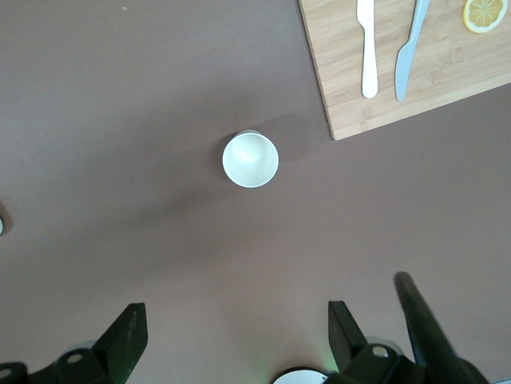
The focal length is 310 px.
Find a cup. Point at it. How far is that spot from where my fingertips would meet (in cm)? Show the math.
Where the fingertips would meet: pixel (236, 306), depth ≈ 16.4 cm
Cup: pixel (251, 156), depth ≈ 46.6 cm
Forward = object depth − fingertip depth = 46.6 − 16.4 = 30.2 cm
Right of the fingertips ≈ 0.2 cm
Down from the fingertips ≈ -11.5 cm
Distance = √(forward² + right² + down²) = √(30.2² + 0.2² + (-11.5)²) = 32.3 cm
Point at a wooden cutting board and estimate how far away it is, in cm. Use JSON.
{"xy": [458, 63], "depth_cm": 45.0}
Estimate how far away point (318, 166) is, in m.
0.514
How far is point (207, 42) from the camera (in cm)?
43.7
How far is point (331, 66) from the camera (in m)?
0.443
